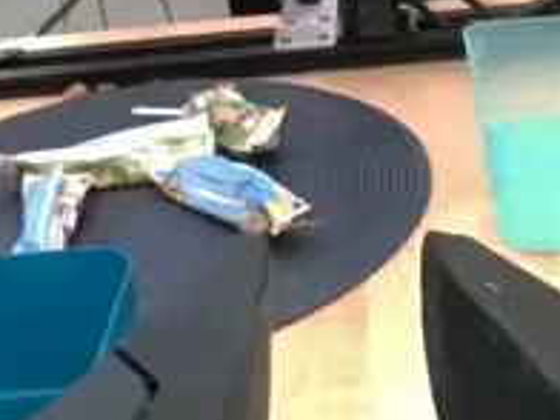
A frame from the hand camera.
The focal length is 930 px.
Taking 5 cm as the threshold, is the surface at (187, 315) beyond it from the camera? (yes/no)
Yes.
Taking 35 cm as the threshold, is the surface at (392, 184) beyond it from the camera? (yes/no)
Yes.
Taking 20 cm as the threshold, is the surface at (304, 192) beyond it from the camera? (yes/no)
Yes.
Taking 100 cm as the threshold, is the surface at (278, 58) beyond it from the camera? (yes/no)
No.
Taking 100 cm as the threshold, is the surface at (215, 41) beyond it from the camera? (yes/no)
No.
